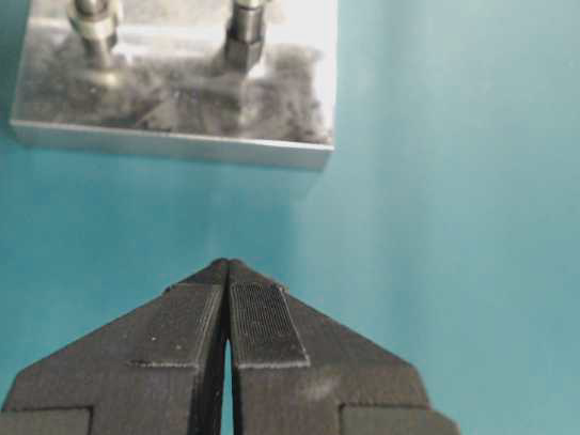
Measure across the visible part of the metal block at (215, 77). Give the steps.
Actual size ≈ 14.8 cm
Endpoints: (20, 68), (335, 84)
Size in the image = √((335 - 20)² + (84 - 68)²) = 315 px
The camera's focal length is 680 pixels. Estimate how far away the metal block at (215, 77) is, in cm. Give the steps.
Depth = focal length × actual size / size in the image = 680 × 14.8 / 315 = 31.9 cm
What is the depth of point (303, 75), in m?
0.324
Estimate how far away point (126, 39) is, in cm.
32.5
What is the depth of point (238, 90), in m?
0.320
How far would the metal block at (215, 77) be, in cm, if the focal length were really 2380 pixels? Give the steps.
Depth = focal length × actual size / size in the image = 2380 × 14.8 / 315 = 111.8 cm
